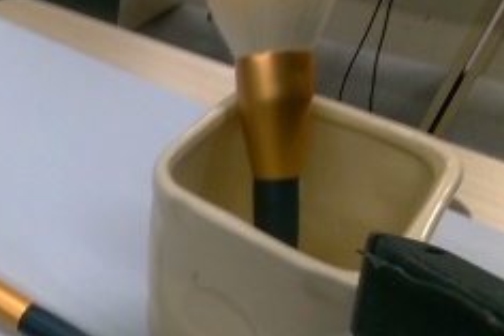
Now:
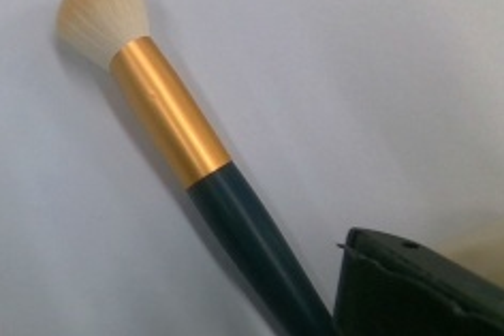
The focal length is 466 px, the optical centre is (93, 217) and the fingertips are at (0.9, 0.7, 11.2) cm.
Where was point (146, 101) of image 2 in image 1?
out of view
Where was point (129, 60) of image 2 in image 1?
out of view
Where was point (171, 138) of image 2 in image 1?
out of view
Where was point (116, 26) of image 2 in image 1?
out of view
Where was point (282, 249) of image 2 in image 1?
out of view
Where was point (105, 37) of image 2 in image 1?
out of view
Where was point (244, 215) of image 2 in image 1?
[51, 326]
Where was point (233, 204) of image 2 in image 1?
[43, 322]
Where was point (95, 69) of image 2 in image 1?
out of view
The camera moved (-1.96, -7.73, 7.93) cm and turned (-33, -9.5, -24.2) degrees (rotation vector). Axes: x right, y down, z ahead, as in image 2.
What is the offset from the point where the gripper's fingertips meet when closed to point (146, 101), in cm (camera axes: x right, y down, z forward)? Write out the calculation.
Match in image 1: out of view, so can't triangulate
Estimated depth ≈ 14.0 cm
Right of the camera = (x − centre x) × depth ÷ focal length = (146 − 93) × 14.0 ÷ 466 = 1.6 cm
Down from the camera = (y − centre y) × depth ÷ focal length = (101 − 217) × 14.0 ÷ 466 = -3.5 cm
Offset = (right, down, depth) − fingertips = (1.6, -3.5, 14.0) − (0.9, 0.7, 11.2) = (0.7, -4.2, 2.8) cm
Between the fingers? no
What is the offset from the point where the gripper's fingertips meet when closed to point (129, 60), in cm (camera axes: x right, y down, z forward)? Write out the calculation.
Match in image 1: out of view, so can't triangulate
Estimated depth ≈ 13.8 cm
Right of the camera = (x − centre x) × depth ÷ focal length = (129 − 93) × 13.8 ÷ 466 = 1.1 cm
Down from the camera = (y − centre y) × depth ÷ focal length = (60 − 217) × 13.8 ÷ 466 = -4.6 cm
Offset = (right, down, depth) − fingertips = (1.1, -4.6, 13.8) − (0.9, 0.7, 11.2) = (0.2, -5.3, 2.6) cm
Between the fingers? no
